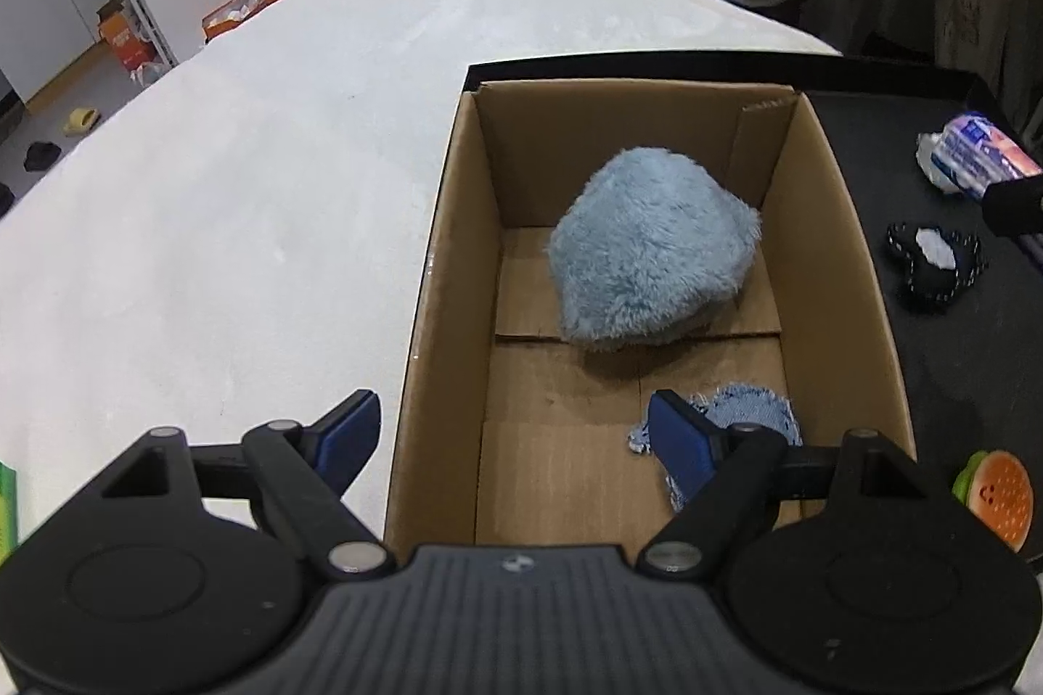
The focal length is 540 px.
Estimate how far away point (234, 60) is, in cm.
50.0
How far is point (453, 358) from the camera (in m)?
0.185
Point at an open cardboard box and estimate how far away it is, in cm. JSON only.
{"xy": [843, 251], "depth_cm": 16.8}
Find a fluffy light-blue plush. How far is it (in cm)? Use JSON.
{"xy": [650, 251], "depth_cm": 18.7}
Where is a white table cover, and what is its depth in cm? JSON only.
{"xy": [233, 222], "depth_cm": 34.8}
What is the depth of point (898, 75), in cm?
30.3
